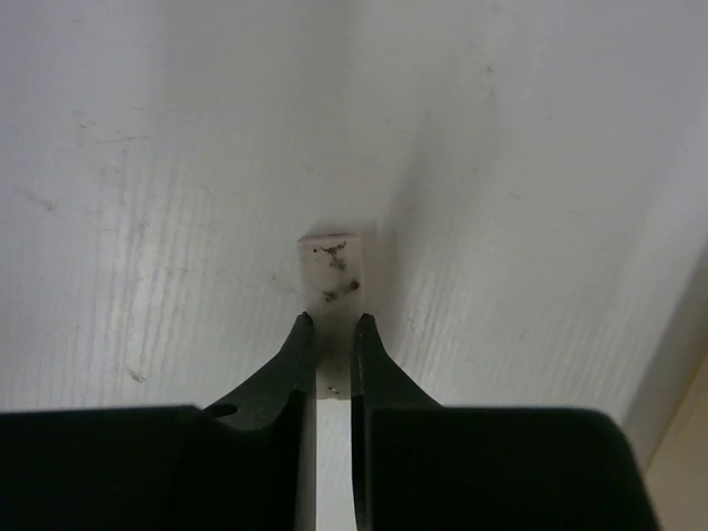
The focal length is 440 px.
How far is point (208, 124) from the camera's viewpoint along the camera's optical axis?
0.135m

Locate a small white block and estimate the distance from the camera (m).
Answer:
[337,260], 0.143 m

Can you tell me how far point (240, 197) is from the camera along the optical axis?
14.1 cm

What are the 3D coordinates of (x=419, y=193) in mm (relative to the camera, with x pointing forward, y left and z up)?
(142, -21, 25)

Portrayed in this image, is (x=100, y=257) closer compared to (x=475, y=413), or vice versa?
(x=475, y=413)

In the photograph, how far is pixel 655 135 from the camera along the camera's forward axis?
13.9cm

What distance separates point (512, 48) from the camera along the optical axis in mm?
132

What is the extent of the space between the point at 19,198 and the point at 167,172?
4.9 centimetres

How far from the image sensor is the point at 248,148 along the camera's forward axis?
0.137 meters

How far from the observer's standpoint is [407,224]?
0.475 ft

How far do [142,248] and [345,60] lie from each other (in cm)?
8.9

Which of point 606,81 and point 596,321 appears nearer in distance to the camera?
point 606,81

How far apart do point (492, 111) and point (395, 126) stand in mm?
31

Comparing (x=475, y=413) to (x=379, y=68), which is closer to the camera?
(x=475, y=413)

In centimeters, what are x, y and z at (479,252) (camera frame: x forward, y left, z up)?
(14.8, -4.2, 0.5)

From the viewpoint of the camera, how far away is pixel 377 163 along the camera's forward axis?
13.9cm

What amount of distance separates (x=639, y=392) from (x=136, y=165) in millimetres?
195

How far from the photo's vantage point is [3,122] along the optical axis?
133 millimetres
